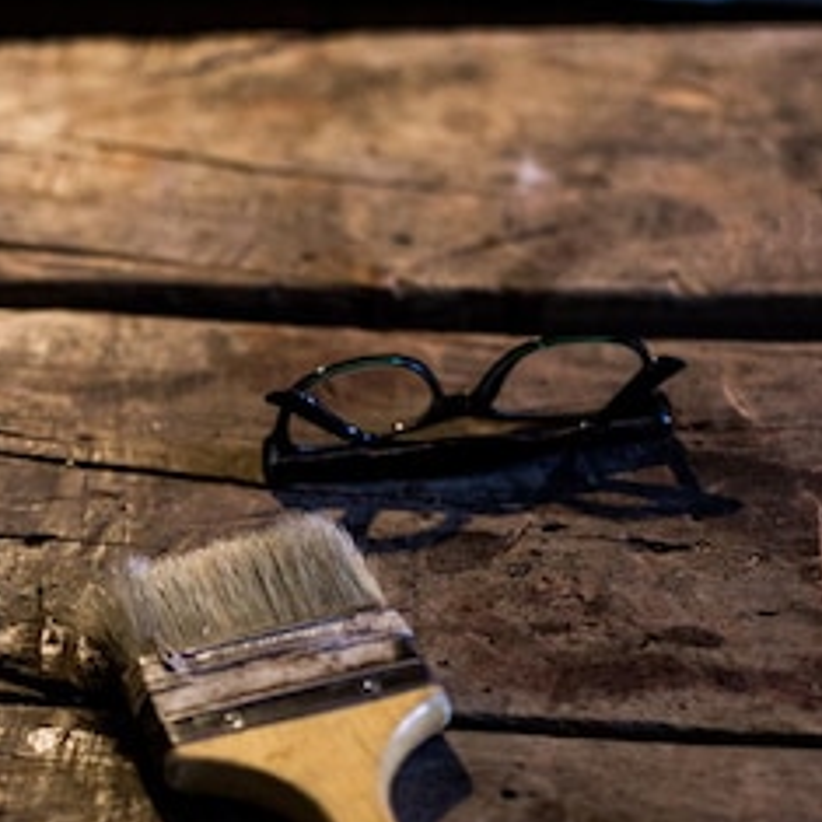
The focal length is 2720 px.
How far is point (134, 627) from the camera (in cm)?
72.1
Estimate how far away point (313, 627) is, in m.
0.711
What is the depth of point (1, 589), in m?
0.765
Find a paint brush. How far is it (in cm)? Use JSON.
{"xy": [330, 760], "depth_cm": 67.9}
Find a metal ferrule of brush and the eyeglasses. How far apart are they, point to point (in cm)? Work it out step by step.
Metal ferrule of brush: pixel (278, 676), depth ≈ 69.9 cm
Eyeglasses: pixel (463, 421), depth ≈ 81.3 cm
Difference in the image plane ≈ 9.1 cm
Depth difference = 81.3 − 69.9 = 11.4 cm
Distance = √(difference in the image plane² + depth difference²) = √(9.1² + 11.4²) = 14.6 cm
